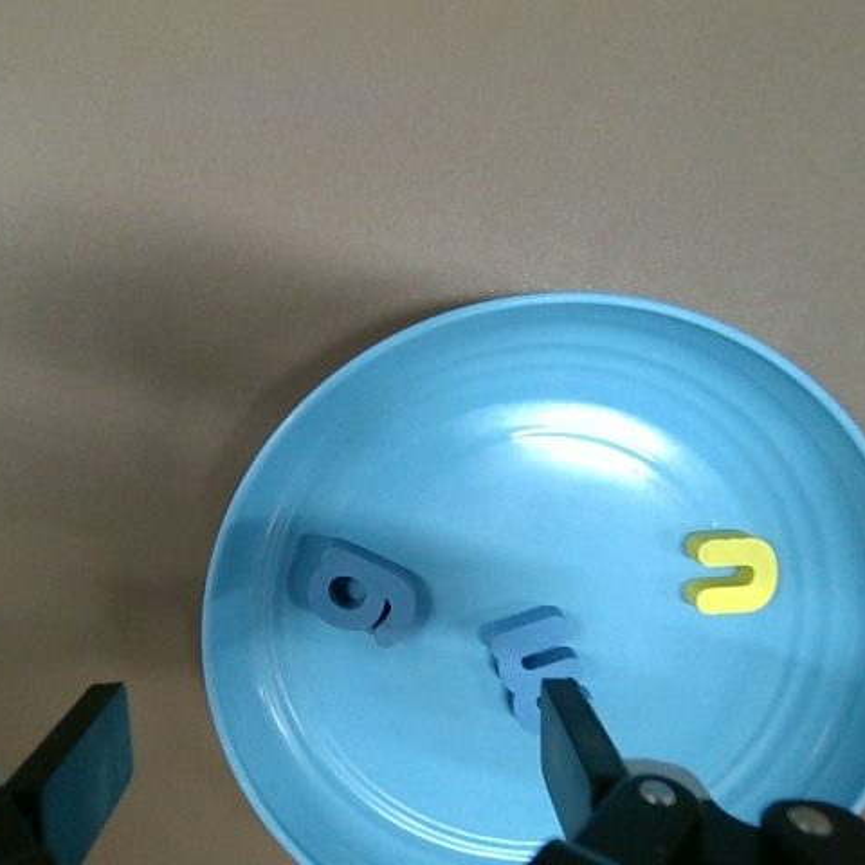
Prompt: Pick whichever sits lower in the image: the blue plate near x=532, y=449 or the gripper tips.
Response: The gripper tips

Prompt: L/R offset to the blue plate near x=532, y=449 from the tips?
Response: 5.5 centimeters right

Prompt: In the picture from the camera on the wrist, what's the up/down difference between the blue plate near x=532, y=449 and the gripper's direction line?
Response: 5.1 centimeters up

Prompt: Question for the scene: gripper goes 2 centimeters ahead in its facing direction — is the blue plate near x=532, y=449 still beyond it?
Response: Yes

